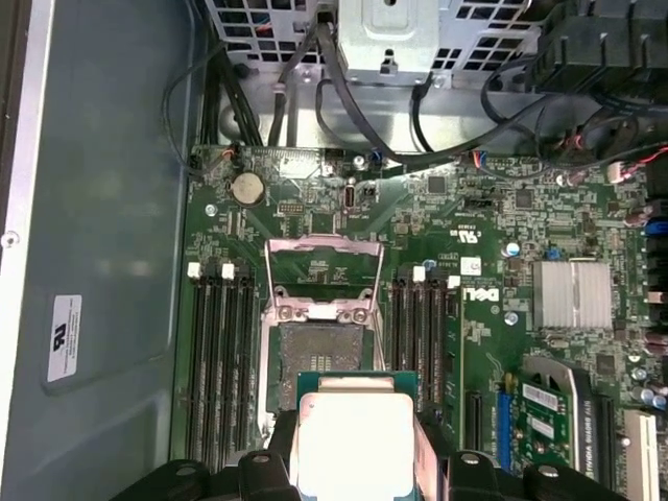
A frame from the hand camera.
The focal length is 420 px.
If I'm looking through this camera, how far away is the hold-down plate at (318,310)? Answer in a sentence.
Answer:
The camera is 0.257 metres from the hold-down plate at (318,310).
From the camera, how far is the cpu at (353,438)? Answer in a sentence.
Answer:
It's 0.151 metres away.
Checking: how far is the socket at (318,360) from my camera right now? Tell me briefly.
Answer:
0.258 metres or so.
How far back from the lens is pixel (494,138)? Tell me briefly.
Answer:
Depth: 0.264 metres.
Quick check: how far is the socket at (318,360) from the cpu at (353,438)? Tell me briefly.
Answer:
Approximately 0.108 metres.
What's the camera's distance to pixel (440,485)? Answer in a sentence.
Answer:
I'd estimate 0.112 metres.
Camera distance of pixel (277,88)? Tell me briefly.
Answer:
0.290 metres or so.
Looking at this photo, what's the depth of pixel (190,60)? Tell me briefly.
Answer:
Close to 0.269 metres.
